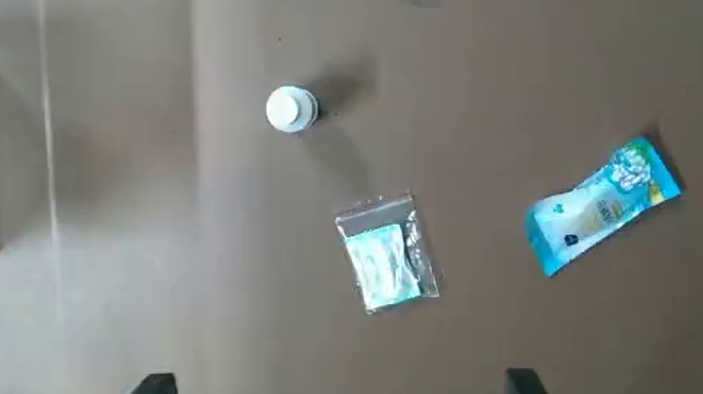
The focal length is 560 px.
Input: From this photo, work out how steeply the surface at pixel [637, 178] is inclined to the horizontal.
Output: 3°
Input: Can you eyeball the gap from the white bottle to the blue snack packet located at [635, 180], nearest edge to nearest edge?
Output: 25.7 centimetres
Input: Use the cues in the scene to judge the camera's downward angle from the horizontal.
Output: 80°
